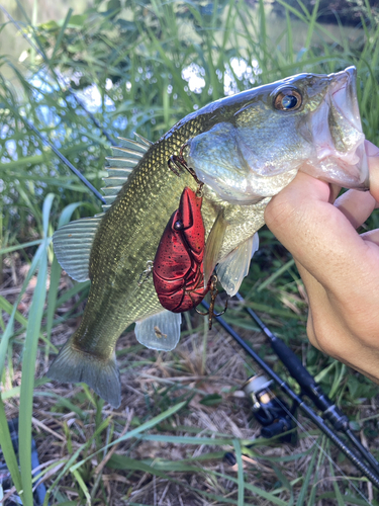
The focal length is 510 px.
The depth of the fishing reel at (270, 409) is 0.62m.
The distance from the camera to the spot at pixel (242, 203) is 0.44m.
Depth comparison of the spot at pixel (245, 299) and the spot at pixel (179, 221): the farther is the spot at pixel (245, 299).
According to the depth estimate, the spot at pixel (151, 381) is 0.71m from the camera.
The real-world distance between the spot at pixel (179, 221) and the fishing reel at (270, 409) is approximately 0.32m.
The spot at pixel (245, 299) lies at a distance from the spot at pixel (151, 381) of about 0.18m.
